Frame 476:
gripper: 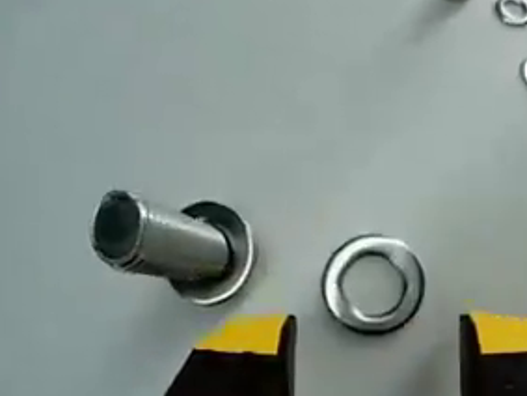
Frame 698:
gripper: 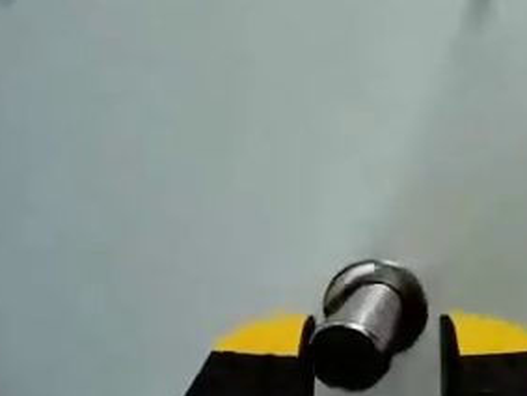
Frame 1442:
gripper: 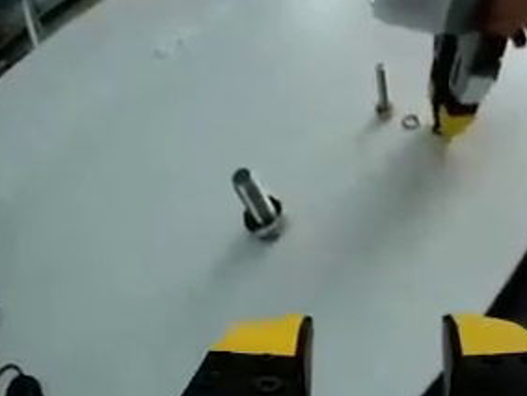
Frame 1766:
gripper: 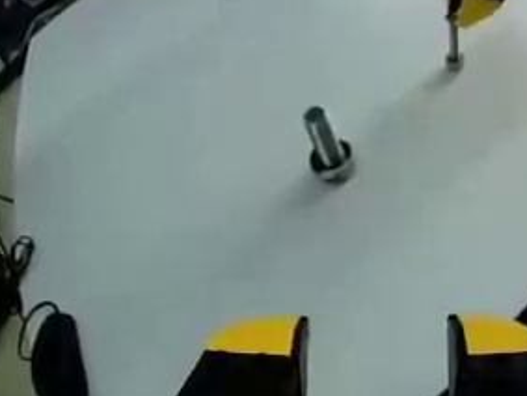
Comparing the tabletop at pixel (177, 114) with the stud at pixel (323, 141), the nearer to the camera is the stud.
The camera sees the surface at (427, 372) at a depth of 216 mm.
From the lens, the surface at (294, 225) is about 310 mm away.
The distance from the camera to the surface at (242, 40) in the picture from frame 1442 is 557 mm.
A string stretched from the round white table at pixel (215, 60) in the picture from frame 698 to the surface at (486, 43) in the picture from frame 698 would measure 124 mm.
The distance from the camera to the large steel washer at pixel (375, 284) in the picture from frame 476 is 134 mm.
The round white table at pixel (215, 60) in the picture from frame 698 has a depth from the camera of 181 mm.
